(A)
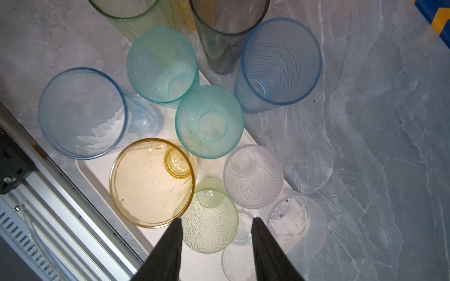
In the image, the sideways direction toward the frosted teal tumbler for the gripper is left.
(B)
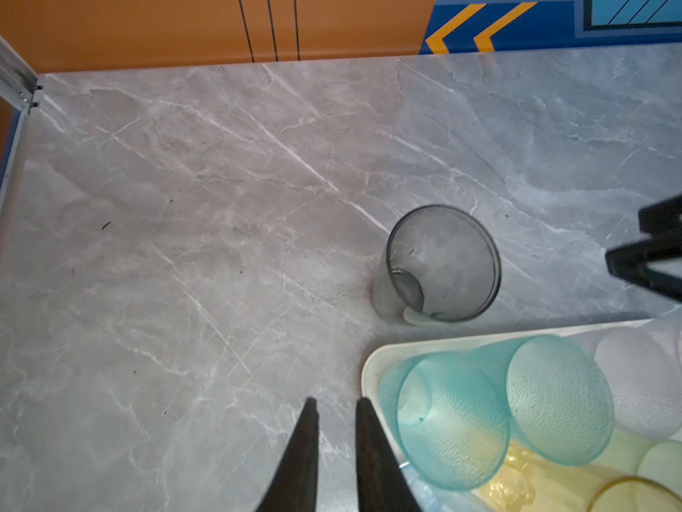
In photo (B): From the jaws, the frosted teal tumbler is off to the right as seen in the photo.
